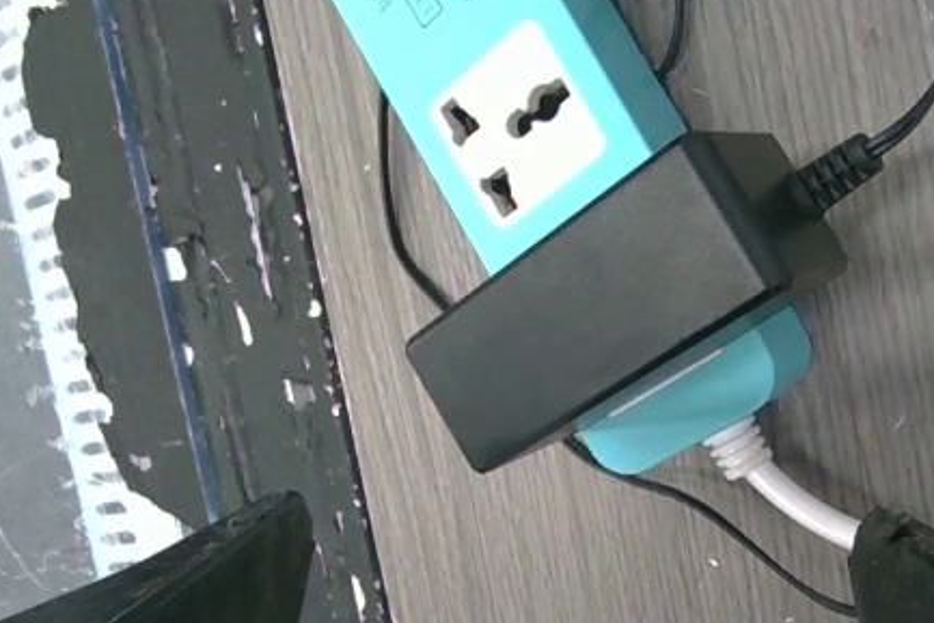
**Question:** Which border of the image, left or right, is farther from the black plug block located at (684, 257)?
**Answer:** left

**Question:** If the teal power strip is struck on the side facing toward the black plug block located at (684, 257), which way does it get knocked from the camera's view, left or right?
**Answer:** left

